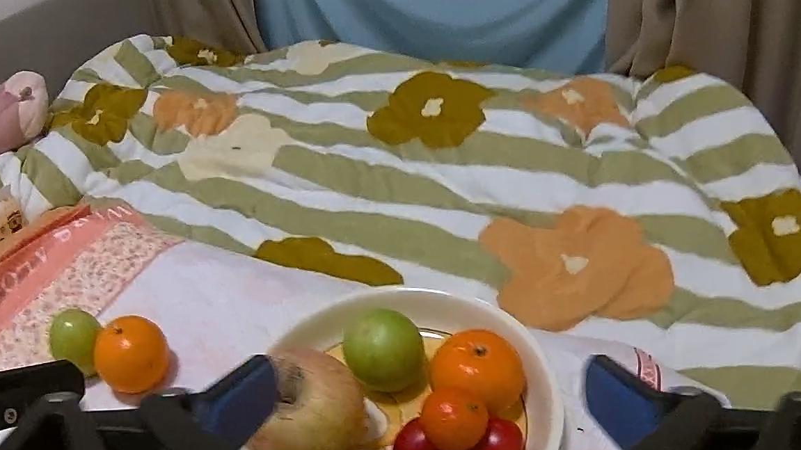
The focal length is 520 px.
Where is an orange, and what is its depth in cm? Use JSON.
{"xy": [474, 362], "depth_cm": 30.0}
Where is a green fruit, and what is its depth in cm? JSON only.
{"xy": [382, 346], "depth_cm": 31.5}
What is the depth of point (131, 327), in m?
0.33
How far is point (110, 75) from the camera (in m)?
1.20
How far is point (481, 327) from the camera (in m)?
0.35
